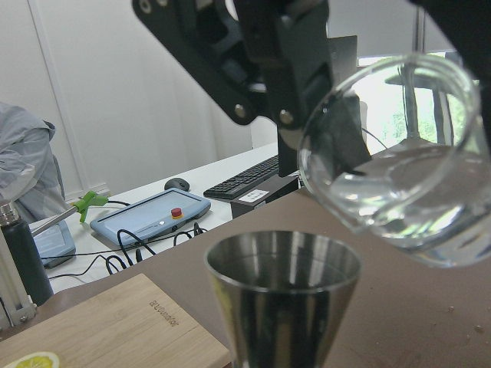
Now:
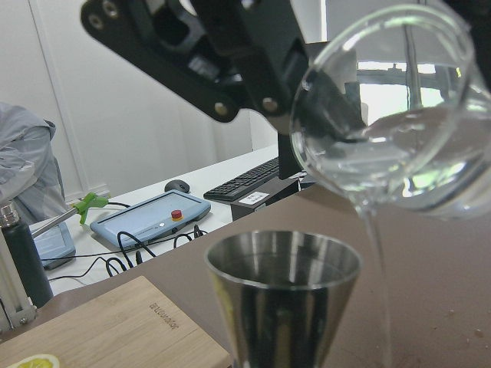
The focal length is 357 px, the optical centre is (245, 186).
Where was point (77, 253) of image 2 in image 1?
[77, 251]
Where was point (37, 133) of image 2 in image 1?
[36, 135]
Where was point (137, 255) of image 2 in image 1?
[137, 253]
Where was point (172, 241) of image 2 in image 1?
[172, 238]
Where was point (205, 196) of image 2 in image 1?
[205, 194]
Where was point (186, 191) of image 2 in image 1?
[186, 189]
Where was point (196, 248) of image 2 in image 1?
[195, 246]
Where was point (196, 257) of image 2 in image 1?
[195, 256]
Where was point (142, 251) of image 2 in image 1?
[142, 249]
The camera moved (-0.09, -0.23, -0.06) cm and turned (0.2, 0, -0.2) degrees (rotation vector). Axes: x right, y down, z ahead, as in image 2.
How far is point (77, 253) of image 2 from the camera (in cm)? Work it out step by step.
In image 1: (77, 251)
Lens distortion: small
With the camera's turn undone = (77, 251) rotated by (-0.2, 0, 0.2) degrees = (77, 252)
Disparity in y = 252 - 253 = -1 px, too small to triangulate
Depth: about 93.1 cm
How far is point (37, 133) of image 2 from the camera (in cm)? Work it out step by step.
In image 1: (36, 135)
Lens distortion: small
With the camera's turn undone = (36, 135) rotated by (-0.2, 0, 0.2) degrees = (36, 136)
Disparity in y = 136 - 133 = 3 px, too small to triangulate
Depth: about 121.7 cm
